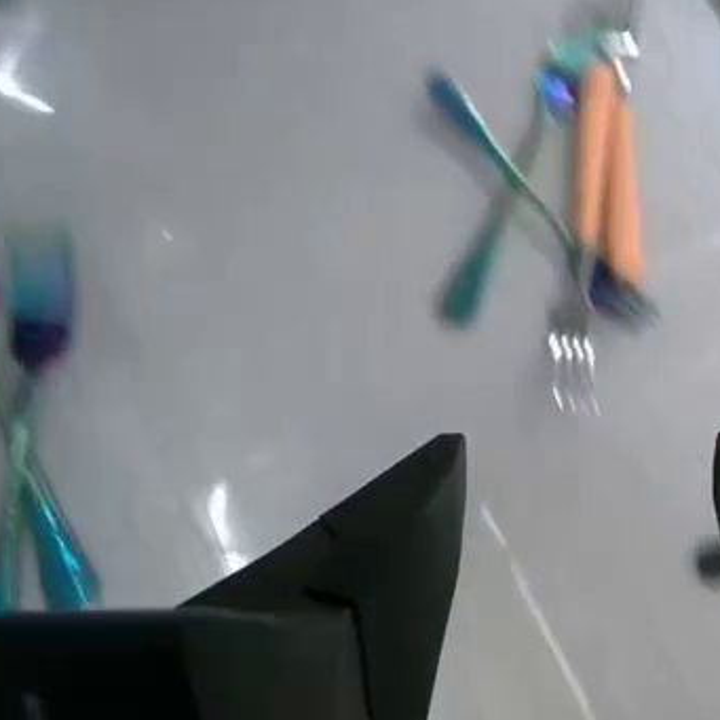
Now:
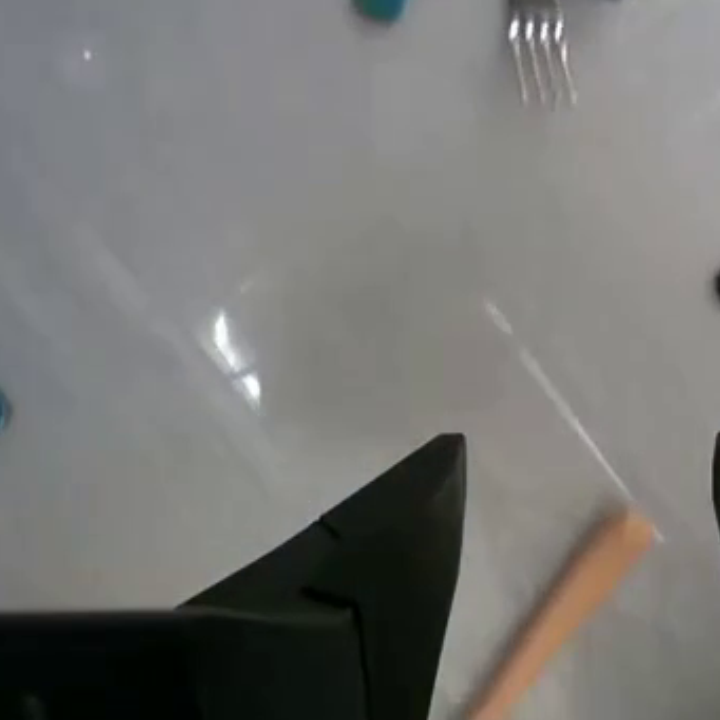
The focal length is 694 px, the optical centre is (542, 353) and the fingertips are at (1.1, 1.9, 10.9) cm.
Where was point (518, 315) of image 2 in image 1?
[516, 532]
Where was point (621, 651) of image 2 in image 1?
out of view
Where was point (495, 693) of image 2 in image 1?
out of view
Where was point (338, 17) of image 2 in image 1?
[423, 318]
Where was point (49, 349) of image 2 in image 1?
[146, 545]
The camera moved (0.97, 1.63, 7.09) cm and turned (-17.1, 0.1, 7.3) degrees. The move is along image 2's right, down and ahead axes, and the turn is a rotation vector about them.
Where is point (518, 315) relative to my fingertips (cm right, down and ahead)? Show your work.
Same point in image 1: (516, 532)
Lens distortion: small
With the camera's turn undone = (516, 532) rotated by (17.1, -0.1, -7.3) degrees = (525, 323)
Shift in y = 323 − 315 = 8 px, too small to triangulate
Depth ≈ 29.2 cm
Right of the camera = (x − centre x) × depth / focal length = (518 − 542) × 29.2 / 694 = -1.0 cm
Down from the camera = (y − centre y) × depth / focal length = (315 − 353) × 29.2 / 694 = -1.6 cm
From the fingertips = (right, down, depth) − fingertips = (-1.0, -1.6, 29.2) − (1.1, 1.9, 10.9) = (-2.1, -3.5, 18.3) cm
Between the fingers? no
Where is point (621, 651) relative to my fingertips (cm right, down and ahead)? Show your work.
Same point in image 1: out of view, so can't triangulate
Depth ≈ 31.0 cm
Right of the camera = (x − centre x) × depth / focal length = (621 − 542) × 31.0 / 694 = 3.5 cm
Down from the camera = (y − centre y) × depth / focal length = (651 − 353) × 31.0 / 694 = 13.3 cm
From the fingertips = (right, down, depth) − fingertips = (3.5, 13.3, 31.0) − (1.1, 1.9, 10.9) = (2.4, 11.4, 20.1) cm
Between the fingers? no
